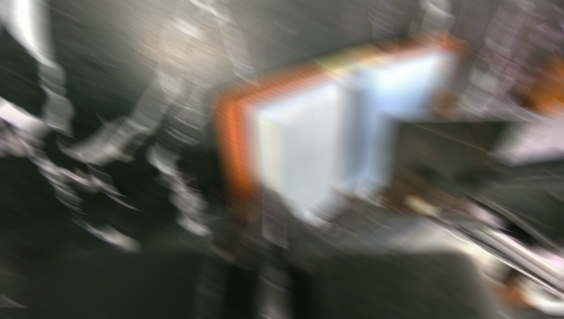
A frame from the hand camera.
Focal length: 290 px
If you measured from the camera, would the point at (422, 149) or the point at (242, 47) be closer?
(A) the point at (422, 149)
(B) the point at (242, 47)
(B) the point at (242, 47)
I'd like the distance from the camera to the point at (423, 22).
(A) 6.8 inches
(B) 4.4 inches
(A) 6.8 inches
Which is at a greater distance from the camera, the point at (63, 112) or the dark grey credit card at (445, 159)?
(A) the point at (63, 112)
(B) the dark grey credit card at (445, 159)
(B) the dark grey credit card at (445, 159)
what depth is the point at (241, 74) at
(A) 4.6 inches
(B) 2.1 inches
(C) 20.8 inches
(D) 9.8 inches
(A) 4.6 inches
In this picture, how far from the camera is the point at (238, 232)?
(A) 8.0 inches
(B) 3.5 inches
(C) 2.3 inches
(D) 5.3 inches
(B) 3.5 inches
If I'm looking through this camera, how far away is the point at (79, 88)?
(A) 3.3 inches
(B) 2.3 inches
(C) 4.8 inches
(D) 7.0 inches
(A) 3.3 inches
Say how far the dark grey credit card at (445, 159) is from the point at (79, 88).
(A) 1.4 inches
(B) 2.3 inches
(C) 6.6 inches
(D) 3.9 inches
(C) 6.6 inches
